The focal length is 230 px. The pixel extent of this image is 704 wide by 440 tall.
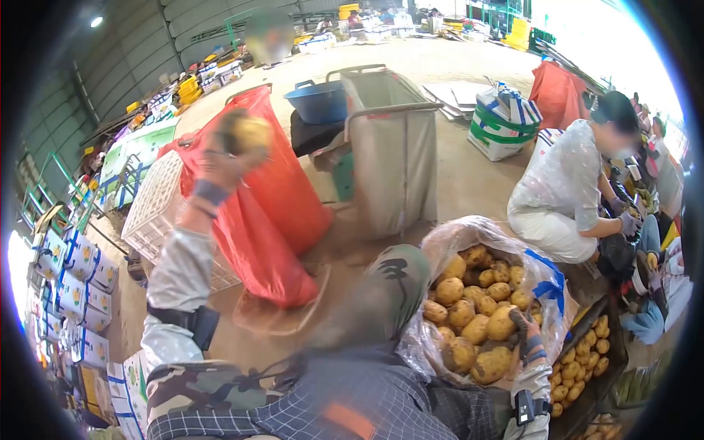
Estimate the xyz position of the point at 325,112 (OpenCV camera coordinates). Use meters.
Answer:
(-0.124, -0.449, 0.821)

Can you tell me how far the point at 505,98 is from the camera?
100.9cm

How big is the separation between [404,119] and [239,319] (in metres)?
0.99

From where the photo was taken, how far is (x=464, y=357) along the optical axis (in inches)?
16.93

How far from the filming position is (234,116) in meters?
0.27

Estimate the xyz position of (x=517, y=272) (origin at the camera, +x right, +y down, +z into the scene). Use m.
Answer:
(0.578, 0.173, 0.645)

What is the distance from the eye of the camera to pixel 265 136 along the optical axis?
0.967ft

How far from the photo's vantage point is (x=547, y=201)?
66.4 cm

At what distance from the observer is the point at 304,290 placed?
0.89 meters

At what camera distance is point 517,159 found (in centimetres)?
124.4

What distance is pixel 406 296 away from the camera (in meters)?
0.46

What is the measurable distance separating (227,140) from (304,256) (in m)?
0.82

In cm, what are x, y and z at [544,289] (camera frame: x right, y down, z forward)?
(54.1, 18.5, 46.1)

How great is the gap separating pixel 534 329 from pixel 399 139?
56.3 centimetres

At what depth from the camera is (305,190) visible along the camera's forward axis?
84.5 centimetres

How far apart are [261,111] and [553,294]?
1.06 m
